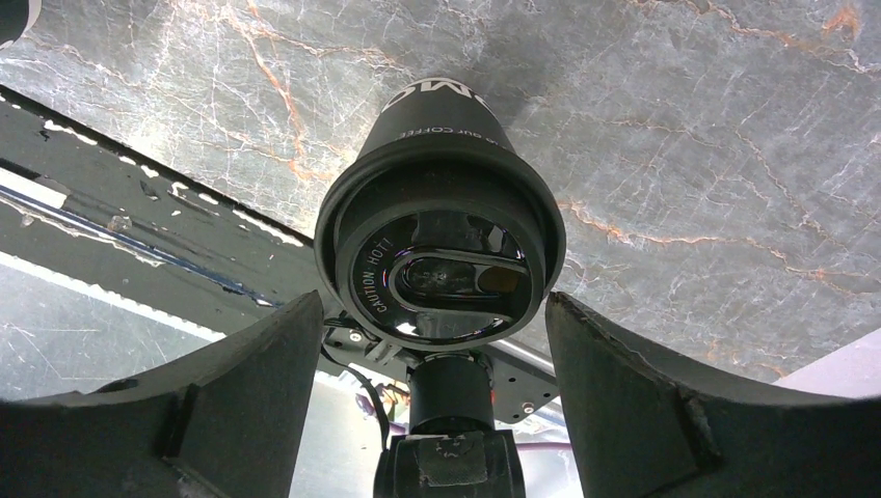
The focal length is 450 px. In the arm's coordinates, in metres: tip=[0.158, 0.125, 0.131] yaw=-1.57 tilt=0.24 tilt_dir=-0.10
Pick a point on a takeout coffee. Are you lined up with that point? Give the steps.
Takeout coffee: pixel (442, 259)
Spot straight below the gripper: (433, 284)
Offset right in the picture ~ 0.003 m
Offset up in the picture ~ 0.011 m
Picture right, in the arm's axes = (cos(yaw), sin(yaw)) = (cos(-1.57), sin(-1.57)) = (0.001, -1.000)
Picture up, in the arm's axes = (-sin(yaw), cos(yaw)) = (1.000, 0.001)
Move = offset right * picture right + offset up * picture up = 0.003 * (0.001, -1.000) + 0.011 * (1.000, 0.001) = (0.011, -0.003) m
New position = tip + move = (0.158, 0.125) + (0.011, -0.003) = (0.169, 0.122) m
Distance to move = sqrt(0.011**2 + (-0.003)**2) = 0.011 m
Lined up (within 0.02 m)? 0.011 < 0.02, so yes
